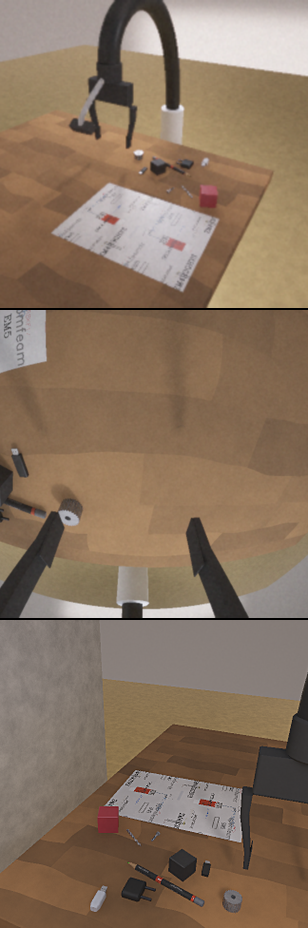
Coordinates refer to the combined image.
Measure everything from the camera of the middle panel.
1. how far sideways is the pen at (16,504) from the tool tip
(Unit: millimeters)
Probably 143 mm to the left.
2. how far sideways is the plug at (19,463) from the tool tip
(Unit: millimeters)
Probably 110 mm to the left.
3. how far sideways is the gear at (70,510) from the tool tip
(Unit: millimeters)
Probably 58 mm to the left.
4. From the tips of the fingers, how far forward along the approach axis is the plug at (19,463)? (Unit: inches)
Around 1.7 in to go.
